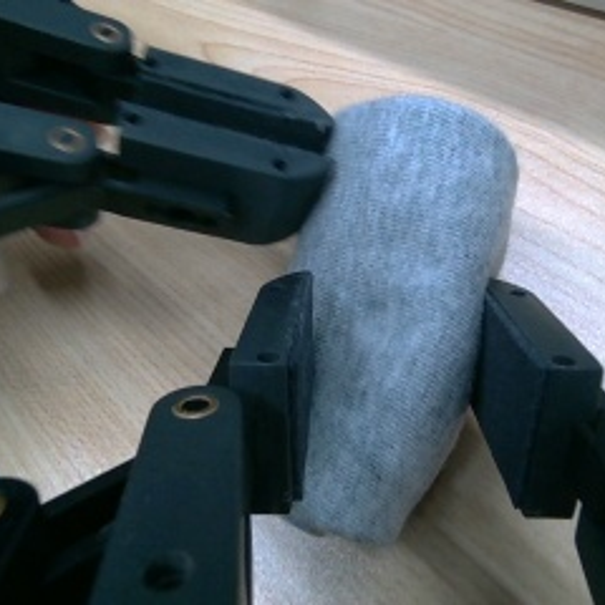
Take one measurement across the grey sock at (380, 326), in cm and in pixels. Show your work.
Actual span ≈ 7.0 cm
Edge pixels: (328, 533), (439, 98)
Span in the image = √((439 - 328)² + (533 - 98)²) = 449 px
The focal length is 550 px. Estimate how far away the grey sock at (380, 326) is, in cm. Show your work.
Distance = focal length · actual span / span in the image = 550 · 7.0 / 449 = 8.6 cm
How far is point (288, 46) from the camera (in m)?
0.193
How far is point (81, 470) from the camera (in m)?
0.130
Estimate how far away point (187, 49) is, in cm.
20.7
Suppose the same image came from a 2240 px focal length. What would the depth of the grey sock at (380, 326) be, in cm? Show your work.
Distance = focal length · actual span / span in the image = 2240 · 7.0 / 449 = 34.9 cm
